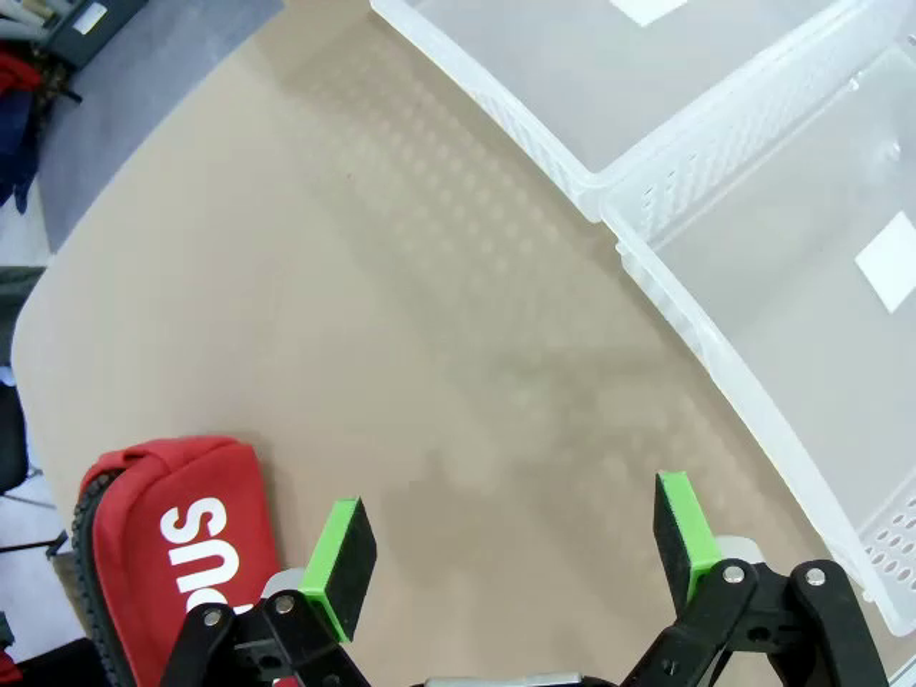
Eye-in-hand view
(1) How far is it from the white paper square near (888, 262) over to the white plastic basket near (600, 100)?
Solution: Estimated: 0.179 meters.
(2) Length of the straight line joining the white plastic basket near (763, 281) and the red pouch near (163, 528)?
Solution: About 0.316 meters, straight-line.
